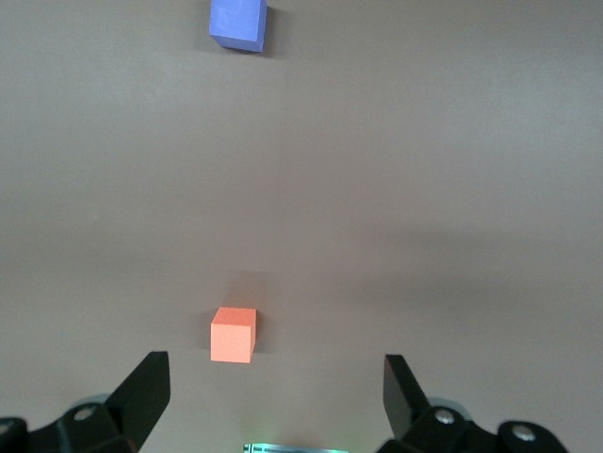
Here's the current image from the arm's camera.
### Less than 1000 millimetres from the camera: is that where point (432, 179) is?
Yep

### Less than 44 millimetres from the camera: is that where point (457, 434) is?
Nope

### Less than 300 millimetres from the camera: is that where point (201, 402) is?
Nope

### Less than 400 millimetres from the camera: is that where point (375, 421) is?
Nope

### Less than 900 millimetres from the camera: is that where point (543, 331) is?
Yep

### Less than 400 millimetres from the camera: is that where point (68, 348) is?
Nope

